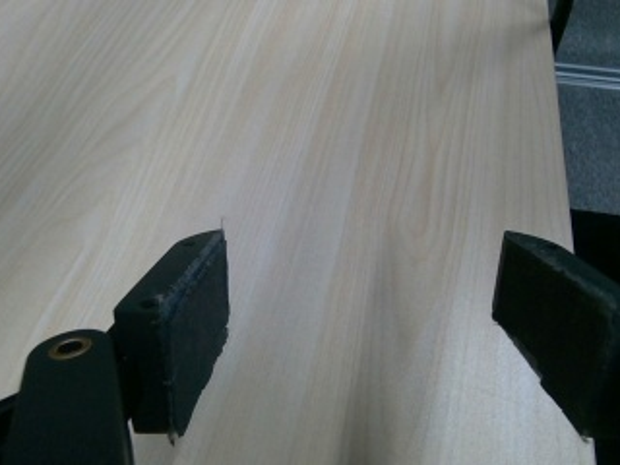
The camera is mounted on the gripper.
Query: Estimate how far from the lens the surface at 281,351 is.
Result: 174 mm
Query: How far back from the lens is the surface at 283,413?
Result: 161 mm
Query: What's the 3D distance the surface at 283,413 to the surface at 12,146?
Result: 225 mm
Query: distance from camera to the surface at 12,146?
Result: 254 mm
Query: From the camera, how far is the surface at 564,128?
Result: 1098 mm
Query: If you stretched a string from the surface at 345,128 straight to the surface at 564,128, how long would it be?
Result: 1108 mm
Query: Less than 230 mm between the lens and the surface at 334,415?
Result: yes
